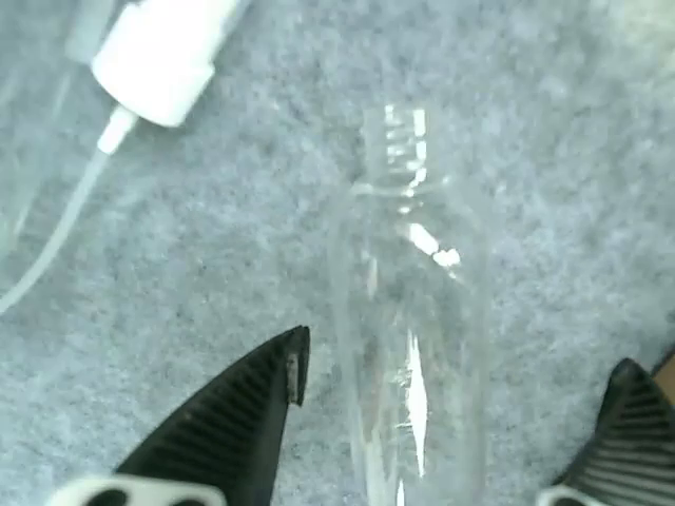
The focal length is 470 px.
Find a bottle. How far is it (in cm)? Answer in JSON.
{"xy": [408, 236], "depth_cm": 14.4}
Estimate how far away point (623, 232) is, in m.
0.141
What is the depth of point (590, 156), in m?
0.132
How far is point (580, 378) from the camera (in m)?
0.165
